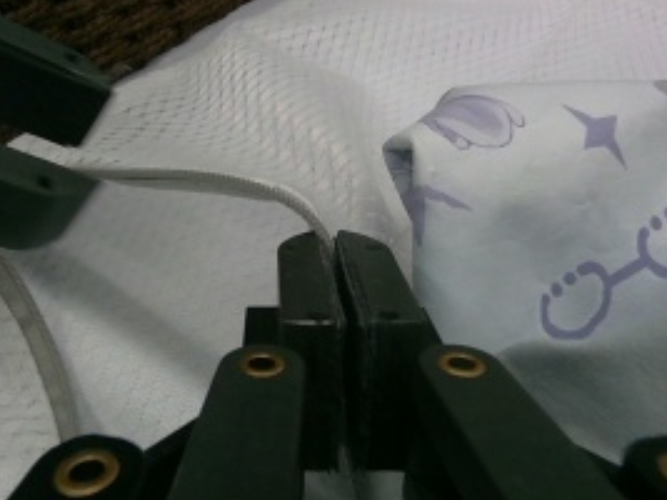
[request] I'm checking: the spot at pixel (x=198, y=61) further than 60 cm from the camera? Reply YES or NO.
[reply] NO
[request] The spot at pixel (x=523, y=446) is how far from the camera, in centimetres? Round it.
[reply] The depth is 6 cm.
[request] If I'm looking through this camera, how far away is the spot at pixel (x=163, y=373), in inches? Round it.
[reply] That's 6 in.
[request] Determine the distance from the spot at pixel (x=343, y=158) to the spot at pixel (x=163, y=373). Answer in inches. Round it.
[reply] 4 in
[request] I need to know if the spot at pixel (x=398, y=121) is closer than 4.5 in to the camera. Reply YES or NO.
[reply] NO
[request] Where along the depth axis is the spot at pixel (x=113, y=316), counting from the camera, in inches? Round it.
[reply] Somewhere near 6 in.
